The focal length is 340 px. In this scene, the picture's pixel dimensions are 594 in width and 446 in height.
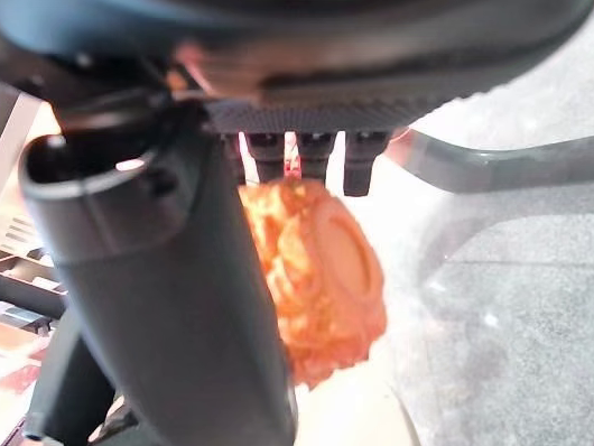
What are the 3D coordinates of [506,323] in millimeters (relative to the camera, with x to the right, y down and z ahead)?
(341, 164, 567)

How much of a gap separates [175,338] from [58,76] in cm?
4.6

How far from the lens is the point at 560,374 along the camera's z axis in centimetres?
47.6

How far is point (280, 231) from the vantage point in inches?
4.32

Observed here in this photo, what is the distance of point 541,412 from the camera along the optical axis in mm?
472

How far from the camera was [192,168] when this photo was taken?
2.10 inches

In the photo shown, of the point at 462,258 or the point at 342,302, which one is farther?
the point at 462,258

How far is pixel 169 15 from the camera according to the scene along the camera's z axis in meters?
0.05

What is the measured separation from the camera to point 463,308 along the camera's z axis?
64.5 cm

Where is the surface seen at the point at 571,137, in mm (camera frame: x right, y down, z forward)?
(456, -143, 584)

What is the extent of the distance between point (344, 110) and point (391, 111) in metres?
0.01

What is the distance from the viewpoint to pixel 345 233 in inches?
4.74

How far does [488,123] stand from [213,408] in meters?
0.84

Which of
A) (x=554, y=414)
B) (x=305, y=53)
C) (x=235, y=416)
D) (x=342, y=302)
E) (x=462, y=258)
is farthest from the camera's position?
(x=462, y=258)

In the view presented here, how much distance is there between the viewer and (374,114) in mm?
72

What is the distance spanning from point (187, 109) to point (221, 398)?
60 mm

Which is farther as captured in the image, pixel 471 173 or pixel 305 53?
pixel 471 173

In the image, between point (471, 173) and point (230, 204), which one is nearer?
point (230, 204)

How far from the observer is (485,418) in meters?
0.54

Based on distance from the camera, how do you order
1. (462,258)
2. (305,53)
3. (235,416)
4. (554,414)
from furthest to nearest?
(462,258) → (554,414) → (235,416) → (305,53)

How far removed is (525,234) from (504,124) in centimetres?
25.0

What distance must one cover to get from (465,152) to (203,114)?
2.417ft

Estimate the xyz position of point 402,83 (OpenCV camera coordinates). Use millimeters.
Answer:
(19, -25, 62)
